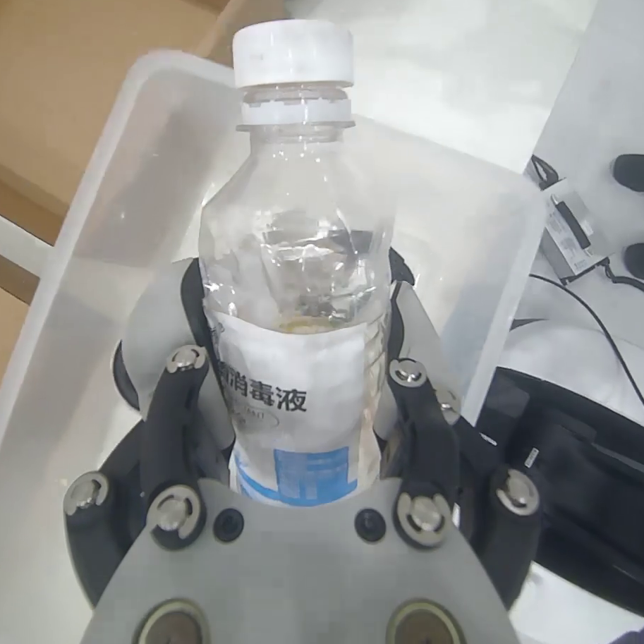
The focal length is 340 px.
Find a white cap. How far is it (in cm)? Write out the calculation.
Pixel: (295, 50)
Edges: (233, 54), (352, 51)
Size in pixels = √((352 − 233)² + (54 − 51)²) = 119 px
Real size ≈ 3.2 cm
Depth = focal length × real size ÷ size in pixels = 340 × 3.2 ÷ 119 = 9.1 cm
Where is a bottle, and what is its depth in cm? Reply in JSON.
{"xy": [295, 236], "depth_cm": 8.9}
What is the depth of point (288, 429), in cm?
10.2
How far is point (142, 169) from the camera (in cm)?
17.5
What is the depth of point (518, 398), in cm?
69.3
